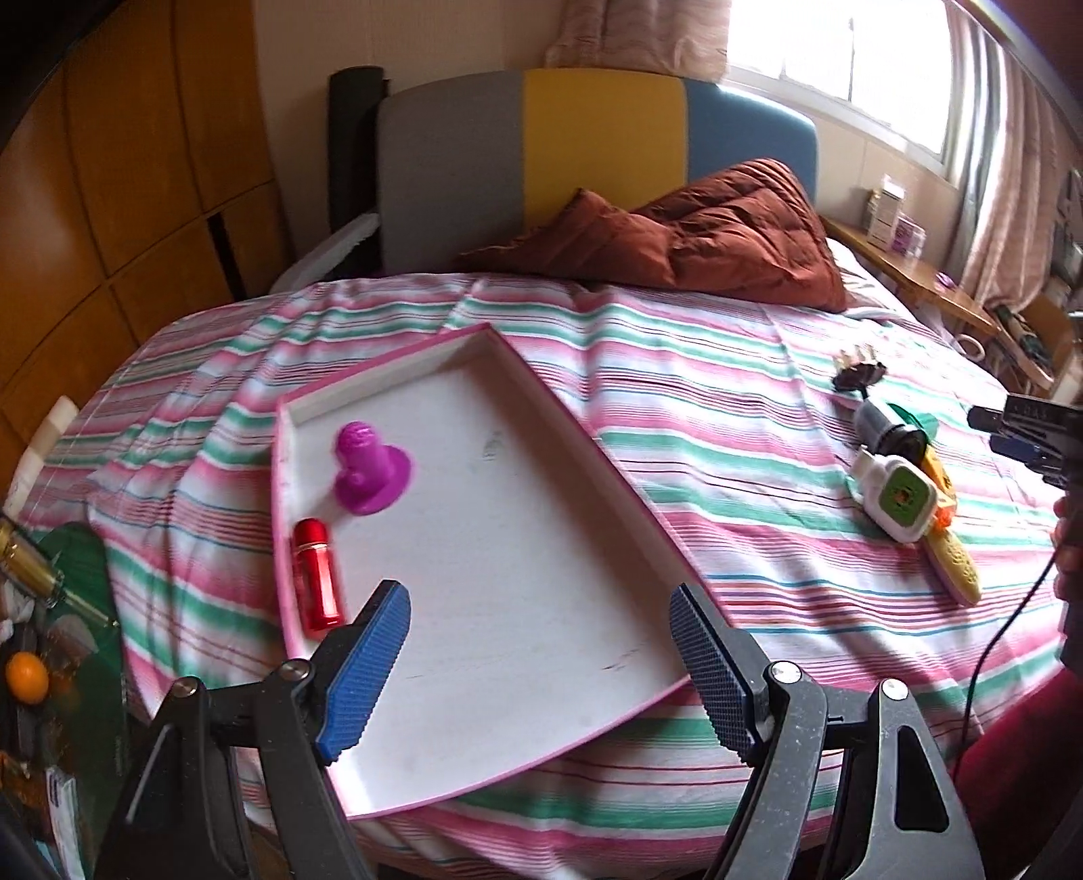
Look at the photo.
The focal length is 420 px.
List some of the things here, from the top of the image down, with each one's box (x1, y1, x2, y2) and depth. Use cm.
1. brown quilted blanket: [458, 159, 846, 311]; 43.2 cm
2. white tray: [273, 325, 700, 818]; 20.9 cm
3. purple plastic toy: [334, 421, 411, 515]; 23.9 cm
4. red cylindrical bottle: [292, 518, 345, 634]; 17.9 cm

